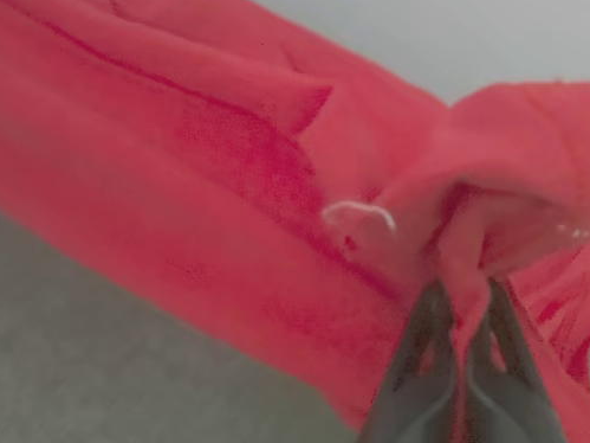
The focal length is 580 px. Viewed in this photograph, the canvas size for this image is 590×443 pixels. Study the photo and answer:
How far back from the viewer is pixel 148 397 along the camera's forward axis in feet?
0.657

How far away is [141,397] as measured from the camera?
20.0cm

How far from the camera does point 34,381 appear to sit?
0.204 meters

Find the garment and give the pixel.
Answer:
[164, 149]

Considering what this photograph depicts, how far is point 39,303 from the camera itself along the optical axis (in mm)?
218

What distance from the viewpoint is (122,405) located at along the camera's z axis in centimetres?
19.9

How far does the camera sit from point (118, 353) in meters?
0.208

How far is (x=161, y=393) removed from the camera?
7.89 inches

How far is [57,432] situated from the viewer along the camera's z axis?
19.6 cm
